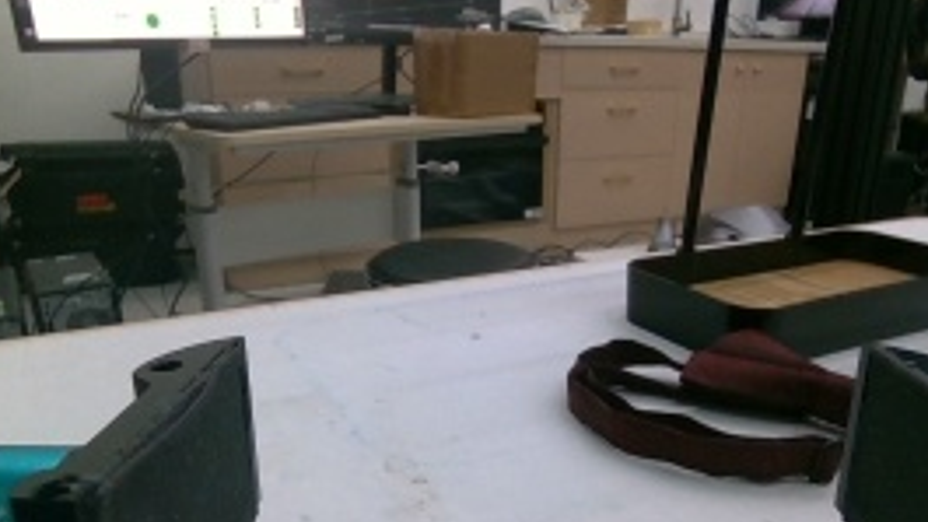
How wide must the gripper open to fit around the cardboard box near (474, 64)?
171 mm
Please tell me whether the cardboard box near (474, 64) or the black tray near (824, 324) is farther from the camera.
the cardboard box
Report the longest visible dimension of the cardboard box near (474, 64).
266 mm
